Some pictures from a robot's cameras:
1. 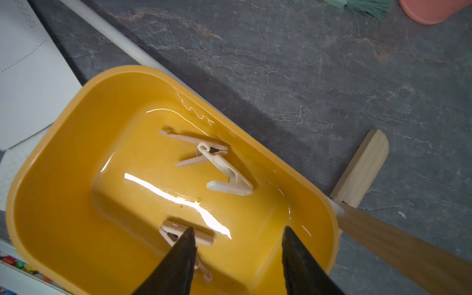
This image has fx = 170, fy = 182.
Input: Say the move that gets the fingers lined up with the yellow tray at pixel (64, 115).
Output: That's 13.0 cm left and 5.0 cm up.
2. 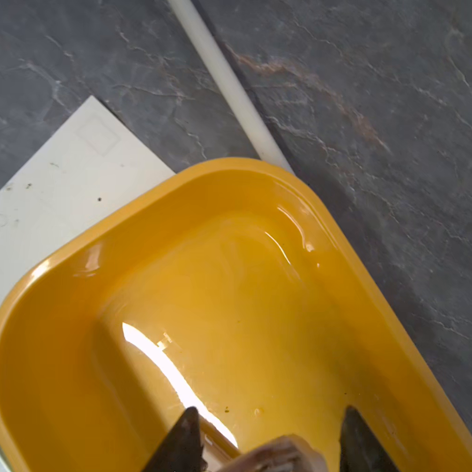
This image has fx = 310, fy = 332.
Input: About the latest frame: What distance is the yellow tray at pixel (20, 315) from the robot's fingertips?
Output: Around 11.6 cm to the yellow tray at pixel (20, 315).
